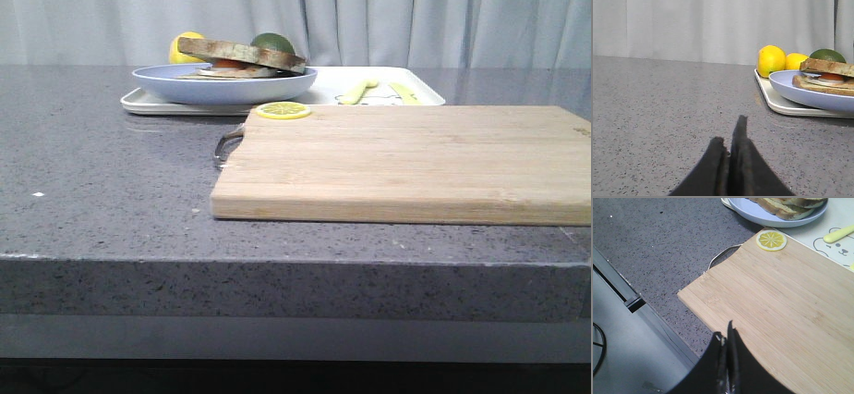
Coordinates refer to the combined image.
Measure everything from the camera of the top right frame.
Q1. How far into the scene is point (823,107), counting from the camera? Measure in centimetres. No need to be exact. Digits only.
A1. 44

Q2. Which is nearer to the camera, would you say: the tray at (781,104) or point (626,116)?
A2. point (626,116)

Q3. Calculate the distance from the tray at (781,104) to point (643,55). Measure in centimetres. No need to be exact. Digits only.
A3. 41

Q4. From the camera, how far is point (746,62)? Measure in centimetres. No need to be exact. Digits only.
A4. 79

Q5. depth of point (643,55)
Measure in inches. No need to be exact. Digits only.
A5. 30

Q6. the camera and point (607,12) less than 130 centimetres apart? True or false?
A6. true

